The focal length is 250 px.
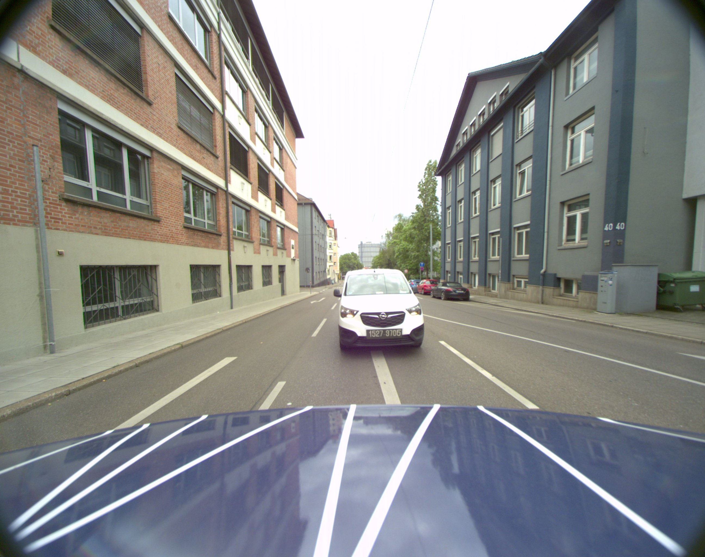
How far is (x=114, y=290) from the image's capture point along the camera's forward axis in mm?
6913

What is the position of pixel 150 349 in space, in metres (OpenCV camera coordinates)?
(-5.00, 1.68, 6.09)

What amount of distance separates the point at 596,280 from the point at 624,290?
1170 mm

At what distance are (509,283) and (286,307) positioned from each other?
1472 centimetres

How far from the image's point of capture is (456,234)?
25211 millimetres

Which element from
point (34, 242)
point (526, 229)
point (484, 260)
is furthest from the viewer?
point (484, 260)

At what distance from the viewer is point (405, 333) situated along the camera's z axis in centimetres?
460

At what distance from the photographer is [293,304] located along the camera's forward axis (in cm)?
1698

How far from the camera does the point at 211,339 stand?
7278mm

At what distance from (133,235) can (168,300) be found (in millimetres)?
2403

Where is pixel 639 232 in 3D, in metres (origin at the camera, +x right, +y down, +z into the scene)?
(11.41, -1.93, 9.89)

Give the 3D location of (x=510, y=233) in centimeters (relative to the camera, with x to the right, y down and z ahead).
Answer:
(1034, -312, 1631)

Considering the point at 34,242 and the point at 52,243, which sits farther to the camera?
the point at 52,243

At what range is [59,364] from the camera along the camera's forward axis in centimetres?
496

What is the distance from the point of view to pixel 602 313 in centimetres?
974

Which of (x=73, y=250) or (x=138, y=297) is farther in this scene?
(x=138, y=297)

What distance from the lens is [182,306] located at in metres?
9.27

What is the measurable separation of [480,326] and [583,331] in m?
3.00

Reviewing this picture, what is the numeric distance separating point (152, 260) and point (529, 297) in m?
18.2

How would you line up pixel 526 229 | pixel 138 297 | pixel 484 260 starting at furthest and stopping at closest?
pixel 484 260 > pixel 526 229 > pixel 138 297

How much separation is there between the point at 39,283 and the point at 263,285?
12.9 metres

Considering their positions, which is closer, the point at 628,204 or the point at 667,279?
the point at 667,279

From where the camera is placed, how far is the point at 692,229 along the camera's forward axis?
9851 mm
